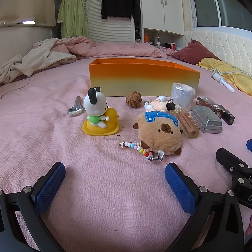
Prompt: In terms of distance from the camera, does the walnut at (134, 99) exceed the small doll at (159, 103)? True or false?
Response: true

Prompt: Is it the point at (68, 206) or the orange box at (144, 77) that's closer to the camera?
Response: the point at (68, 206)

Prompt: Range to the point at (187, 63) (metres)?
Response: 0.846 metres

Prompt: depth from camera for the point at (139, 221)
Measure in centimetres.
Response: 6.6 centimetres

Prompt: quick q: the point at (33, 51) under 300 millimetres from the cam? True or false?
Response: false

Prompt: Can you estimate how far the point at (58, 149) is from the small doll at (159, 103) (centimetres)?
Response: 14.4 centimetres

